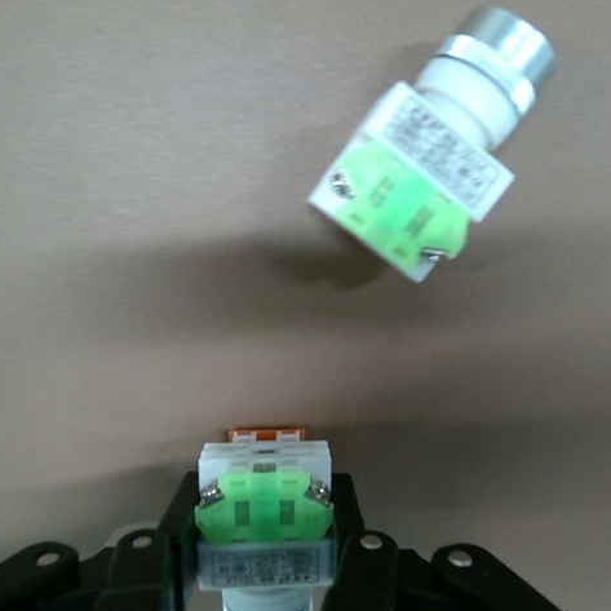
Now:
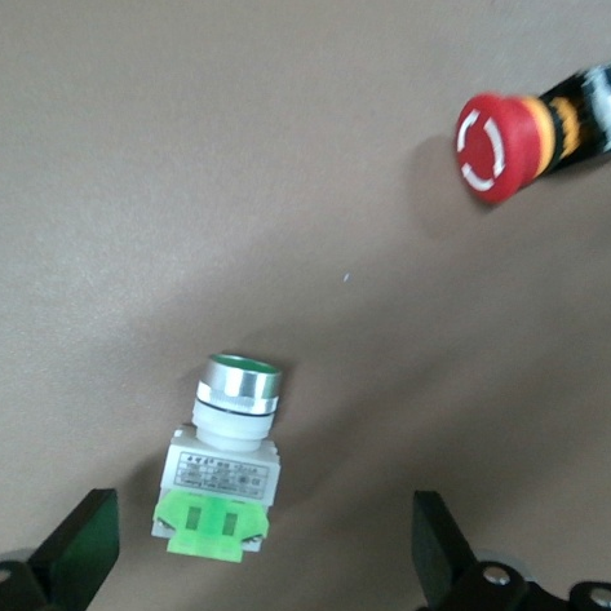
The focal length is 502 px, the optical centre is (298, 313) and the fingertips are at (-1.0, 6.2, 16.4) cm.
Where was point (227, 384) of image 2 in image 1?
[506, 37]
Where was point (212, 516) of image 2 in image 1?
[405, 200]
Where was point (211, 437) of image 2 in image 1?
[446, 102]
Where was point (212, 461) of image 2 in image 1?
[440, 129]
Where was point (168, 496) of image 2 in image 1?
[365, 148]
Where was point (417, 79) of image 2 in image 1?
out of view
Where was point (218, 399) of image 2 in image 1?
[480, 56]
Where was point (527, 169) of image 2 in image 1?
out of view
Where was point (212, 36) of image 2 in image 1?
out of view
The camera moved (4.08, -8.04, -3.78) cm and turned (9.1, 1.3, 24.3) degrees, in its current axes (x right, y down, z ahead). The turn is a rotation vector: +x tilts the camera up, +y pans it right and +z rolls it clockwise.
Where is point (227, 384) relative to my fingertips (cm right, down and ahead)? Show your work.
In image 1: (506, 37)
Lens distortion: small
With the camera's turn undone = (506, 37) rotated by (-9.1, -1.3, -24.3) degrees = (373, 81)
Shift in y = 81 - 384 = -303 px
Pixels from centre = 81 - 313 = -232 px
Depth = (focal length * move down - pixels from centre * move ahead) / shift = (502 * (-8.04) - (-232) * (-3.78)) / (-303) = (-4036.08 - 876.96) / (-303) = -4913.04 / (-303) = 16.2 cm
Right of the camera = (x - centre x) * depth / focal length = (227 - 298) * 16.2 / 502 = -2.3 cm
Down from the camera = (y - centre y) * depth / focal length = (384 - 313) * 16.2 / 502 = 2.3 cm
Offset = (right, down, depth) - fingertips = (-2.3, 2.3, 16.2) - (-1.0, 6.2, 16.4) = (-1.3, -3.9, -0.2) cm
Between the fingers? no
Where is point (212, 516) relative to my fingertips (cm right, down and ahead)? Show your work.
In image 1: (405, 200)
Lens distortion: small
With the camera's turn undone = (405, 200) rotated by (-9.1, -1.3, -24.3) degrees = (353, 249)
Shift in y = 249 - 516 = -267 px
Pixels from centre = 249 - 313 = -64 px
Depth = (focal length * move down - pixels from centre * move ahead) / shift = (502 * (-8.04) - (-64) * (-3.78)) / (-267) = (-4036.08 - 241.92) / (-267) = -4278 / (-267) = 16.0 cm
Right of the camera = (x - centre x) * depth / focal length = (212 - 298) * 16.0 / 502 = -2.7 cm
Down from the camera = (y - centre y) * depth / focal length = (516 - 313) * 16.0 / 502 = 6.5 cm
Offset = (right, down, depth) - fingertips = (-2.7, 6.5, 16.0) - (-1.0, 6.2, 16.4) = (-1.7, 0.3, -0.4) cm
Between the fingers? yes
